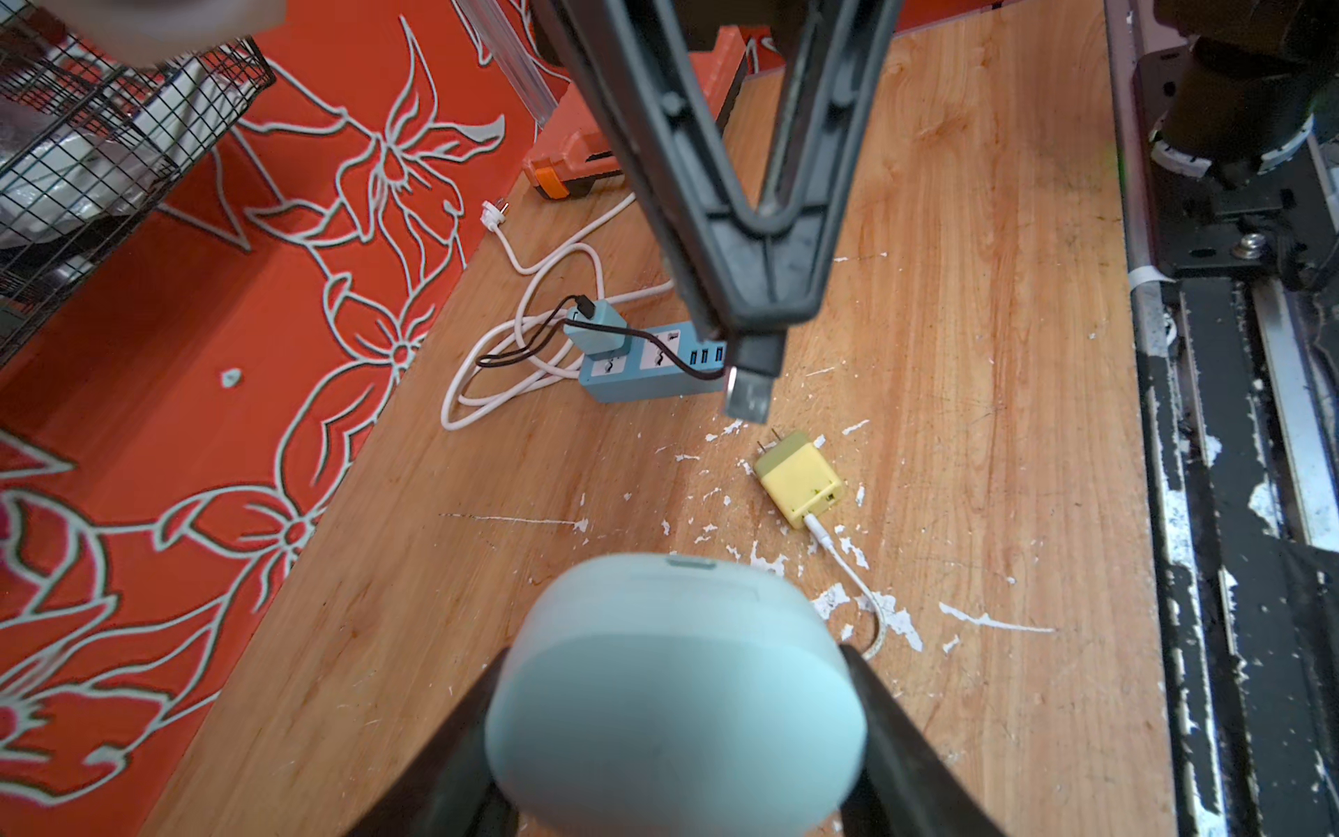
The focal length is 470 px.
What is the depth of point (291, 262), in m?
0.53
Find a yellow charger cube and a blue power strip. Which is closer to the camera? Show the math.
Yellow charger cube: at (802, 483), depth: about 29.2 cm
Blue power strip: at (639, 376), depth: about 38.9 cm
Depths: 29.2 < 38.9
Answer: yellow charger cube
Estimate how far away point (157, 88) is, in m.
0.34
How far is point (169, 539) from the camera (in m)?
0.46
